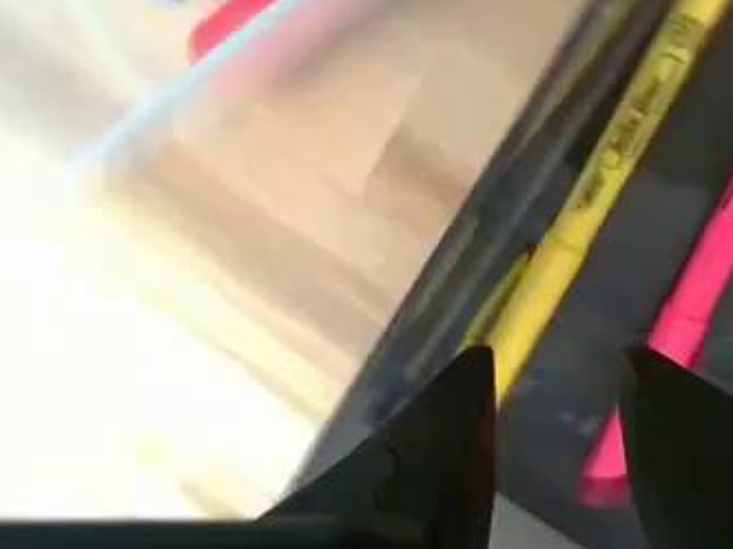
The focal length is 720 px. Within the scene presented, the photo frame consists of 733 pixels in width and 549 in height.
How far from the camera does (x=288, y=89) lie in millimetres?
194

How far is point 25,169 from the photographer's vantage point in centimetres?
24.2

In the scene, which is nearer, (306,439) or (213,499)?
(306,439)

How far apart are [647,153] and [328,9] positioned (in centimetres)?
8.4

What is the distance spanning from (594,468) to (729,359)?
0.163 feet

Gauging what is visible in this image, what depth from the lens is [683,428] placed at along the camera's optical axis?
75 millimetres

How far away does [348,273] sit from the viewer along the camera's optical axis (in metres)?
0.208

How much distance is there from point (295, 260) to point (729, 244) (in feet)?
0.391

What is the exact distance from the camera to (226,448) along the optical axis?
0.254 meters

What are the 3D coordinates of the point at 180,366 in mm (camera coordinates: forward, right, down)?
(248, -59, 30)

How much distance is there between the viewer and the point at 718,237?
0.159 metres

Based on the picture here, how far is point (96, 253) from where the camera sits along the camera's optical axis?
9.61 inches

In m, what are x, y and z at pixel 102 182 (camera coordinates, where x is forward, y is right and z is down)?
(0.232, -0.078, -0.028)

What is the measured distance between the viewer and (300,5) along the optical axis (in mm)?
169

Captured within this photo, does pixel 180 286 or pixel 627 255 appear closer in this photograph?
pixel 627 255

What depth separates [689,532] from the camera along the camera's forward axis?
0.242ft

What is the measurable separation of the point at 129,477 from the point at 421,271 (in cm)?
14.5

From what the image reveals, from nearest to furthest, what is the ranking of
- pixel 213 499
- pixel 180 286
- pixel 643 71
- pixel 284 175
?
1. pixel 643 71
2. pixel 284 175
3. pixel 180 286
4. pixel 213 499

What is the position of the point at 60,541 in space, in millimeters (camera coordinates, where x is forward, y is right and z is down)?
(39, -15, 13)

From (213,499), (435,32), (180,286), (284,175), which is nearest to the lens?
(435,32)

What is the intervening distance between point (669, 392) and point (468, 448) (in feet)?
0.093

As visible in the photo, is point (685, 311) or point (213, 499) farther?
point (213, 499)

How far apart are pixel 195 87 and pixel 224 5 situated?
0.034 metres
